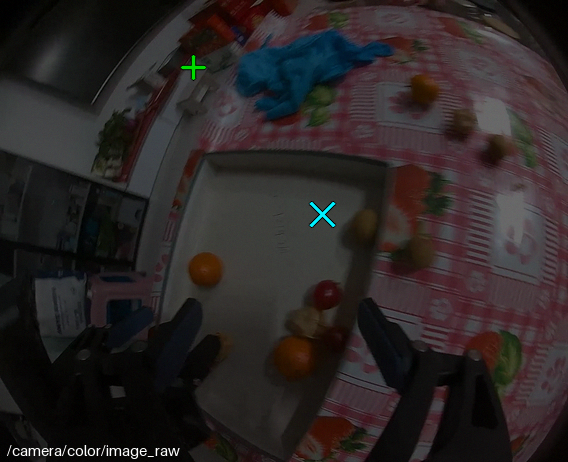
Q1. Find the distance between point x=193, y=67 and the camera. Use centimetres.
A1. 117.5

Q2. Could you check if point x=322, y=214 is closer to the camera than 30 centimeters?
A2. yep

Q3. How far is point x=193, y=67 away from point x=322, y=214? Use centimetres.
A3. 180.0

